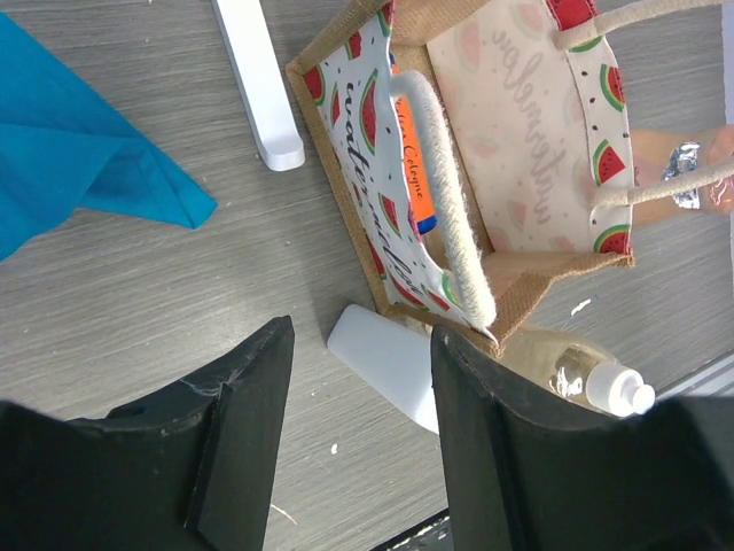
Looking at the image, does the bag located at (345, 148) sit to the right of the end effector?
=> No.
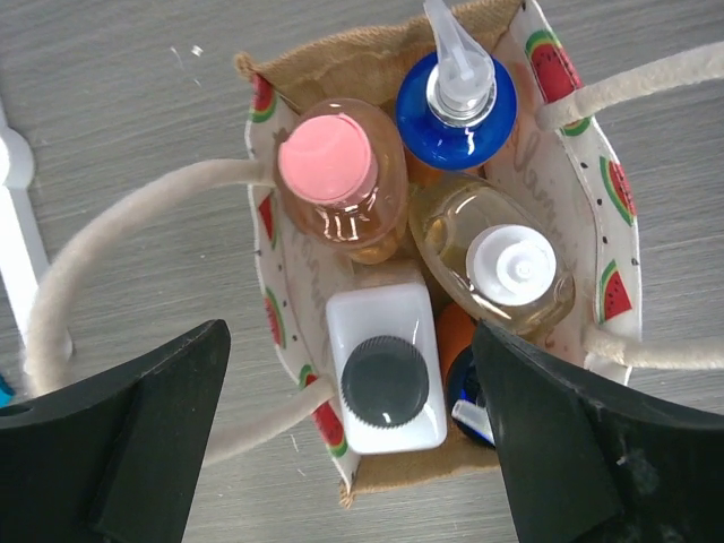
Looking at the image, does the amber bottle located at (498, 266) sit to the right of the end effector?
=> Yes.
